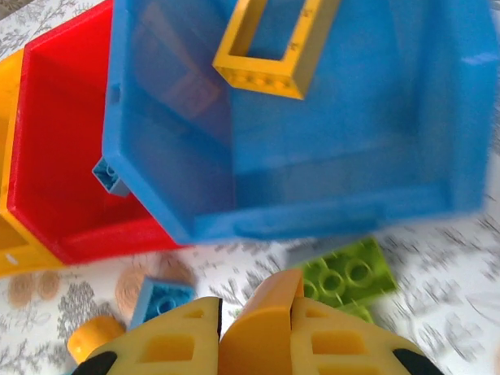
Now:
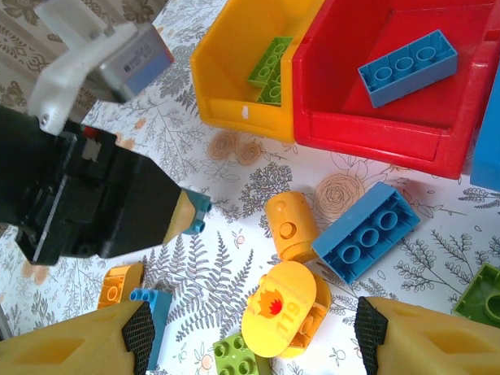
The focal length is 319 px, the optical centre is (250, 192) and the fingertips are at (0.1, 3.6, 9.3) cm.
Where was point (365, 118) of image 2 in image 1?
[103, 229]
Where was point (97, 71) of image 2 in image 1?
out of view
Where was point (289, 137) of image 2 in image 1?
[61, 265]
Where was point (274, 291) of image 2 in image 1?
out of view
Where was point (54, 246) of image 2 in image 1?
out of view
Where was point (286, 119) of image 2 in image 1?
[45, 253]
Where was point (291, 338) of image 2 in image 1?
out of view
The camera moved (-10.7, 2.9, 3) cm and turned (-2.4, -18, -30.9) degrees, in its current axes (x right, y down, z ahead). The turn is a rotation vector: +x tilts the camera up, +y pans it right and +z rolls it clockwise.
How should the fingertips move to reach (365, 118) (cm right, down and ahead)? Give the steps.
Same point in image 1: (103, 229)
Lens distortion: small
With the camera's turn undone = (103, 229) rotated by (2.4, 18, 30.9) degrees = (213, 165)
Shift in x = 213 - 365 = -152 px
Pixels from centre = 213 - 250 = -37 px
Depth = (focal length · move right - pixels from centre · move ahead) / shift = (319 · (-10.7) - (-37) · 3) / (-152) = (-3413.3 - (-111)) / (-152) = -3302.3 / (-152) = 21.7 cm
Right of the camera = (x - centre x) · depth / focal length = (365 - 250) · 21.7 / 319 = 7.8 cm
Down from the camera = (y - centre y) · depth / focal length = (118 - 192) · 21.7 / 319 = -5.0 cm
Offset = (right, down, depth) - fingertips = (7.8, -5.0, 21.7) - (0.1, 3.6, 9.3) = (7.7, -8.6, 12.4) cm
Between the fingers? no
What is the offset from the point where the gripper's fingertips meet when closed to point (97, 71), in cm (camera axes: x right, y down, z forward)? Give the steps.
Same point in image 1: out of view, so can't triangulate
Estimated depth ≈ 15.8 cm
Right of the camera ≈ -7.7 cm
Down from the camera ≈ -6.1 cm
Offset = (right, down, depth) - fingertips = (-7.7, -6.1, 15.8) - (0.1, 3.6, 9.3) = (-7.8, -9.7, 6.5) cm
Between the fingers? no
